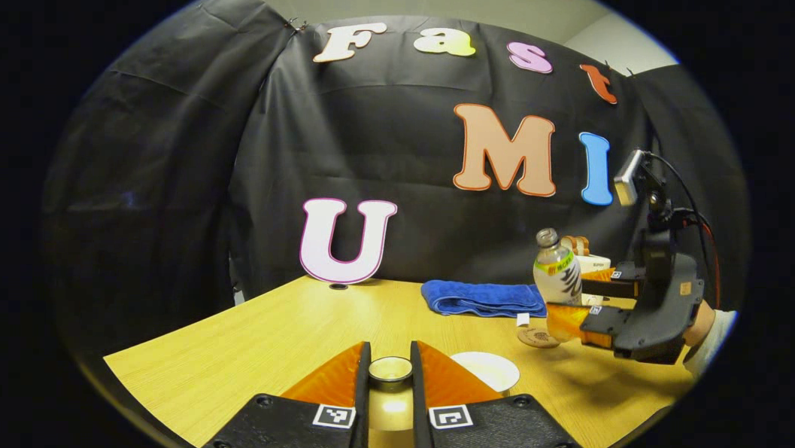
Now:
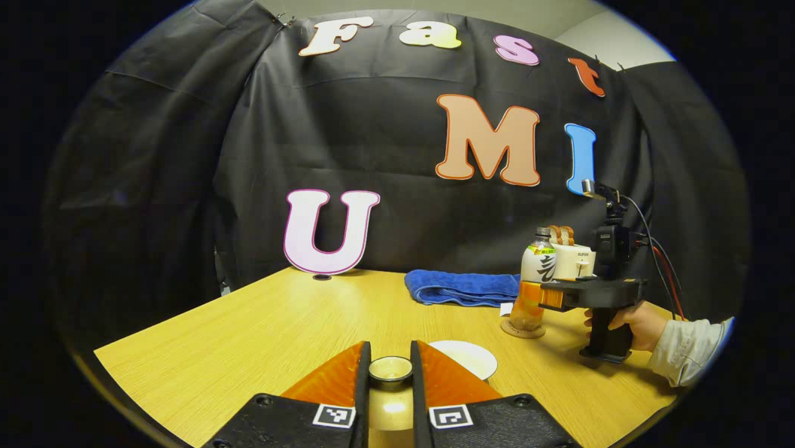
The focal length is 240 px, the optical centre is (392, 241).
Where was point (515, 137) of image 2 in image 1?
[531, 147]
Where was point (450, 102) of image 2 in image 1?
[467, 111]
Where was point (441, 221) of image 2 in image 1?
[458, 231]
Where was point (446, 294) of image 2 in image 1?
[464, 305]
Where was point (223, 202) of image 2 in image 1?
[239, 209]
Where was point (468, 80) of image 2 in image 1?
[483, 89]
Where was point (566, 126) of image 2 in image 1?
[581, 135]
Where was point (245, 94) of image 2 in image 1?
[260, 100]
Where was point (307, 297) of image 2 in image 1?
[325, 306]
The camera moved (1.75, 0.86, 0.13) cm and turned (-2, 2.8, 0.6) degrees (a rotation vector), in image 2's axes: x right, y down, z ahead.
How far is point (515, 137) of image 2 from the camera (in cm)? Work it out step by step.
Match in image 1: (531, 147)
Lens distortion: too large to triangulate
Depth ≈ 64.8 cm
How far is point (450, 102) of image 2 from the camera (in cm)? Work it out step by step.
Match in image 1: (467, 111)
Lens distortion: too large to triangulate
Depth ≈ 64.3 cm
